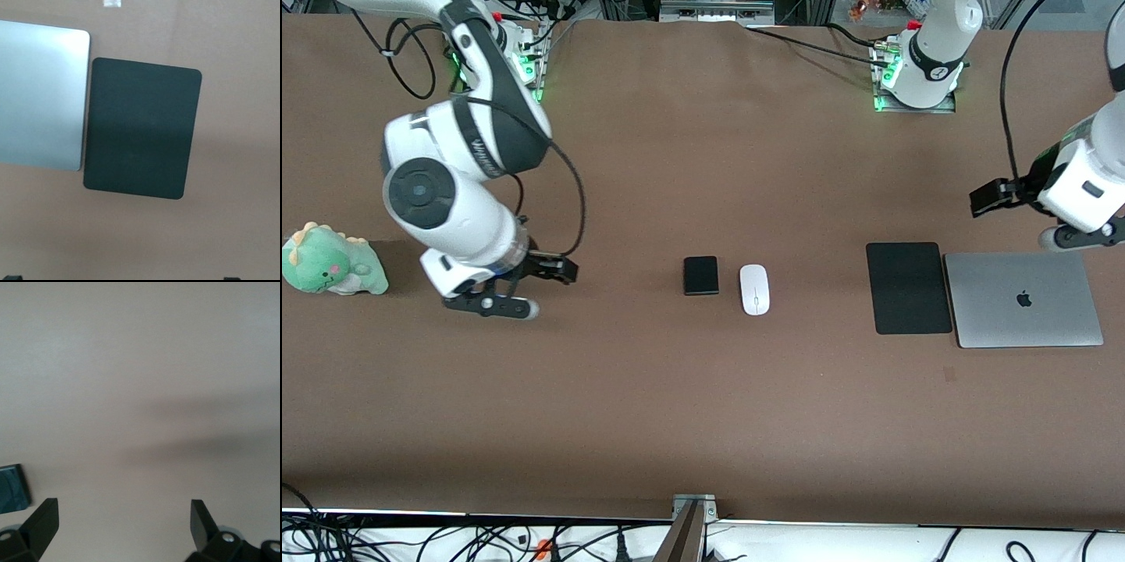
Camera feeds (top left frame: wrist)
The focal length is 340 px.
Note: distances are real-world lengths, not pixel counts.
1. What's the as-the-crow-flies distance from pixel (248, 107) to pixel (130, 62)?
Approx. 0.188 m.
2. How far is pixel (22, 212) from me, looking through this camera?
Approx. 0.560 m.
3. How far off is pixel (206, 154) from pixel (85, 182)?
Approx. 0.199 m.
